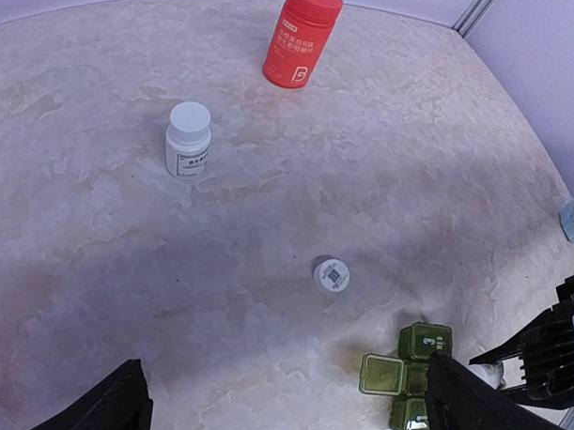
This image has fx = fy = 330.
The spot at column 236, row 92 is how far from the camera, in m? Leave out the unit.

0.315

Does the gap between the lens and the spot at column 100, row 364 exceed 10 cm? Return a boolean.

true

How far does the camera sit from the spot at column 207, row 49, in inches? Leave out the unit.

13.2

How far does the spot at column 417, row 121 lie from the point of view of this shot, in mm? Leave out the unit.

385

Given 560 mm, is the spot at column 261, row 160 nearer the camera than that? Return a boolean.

true

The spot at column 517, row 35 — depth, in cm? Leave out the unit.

54.6

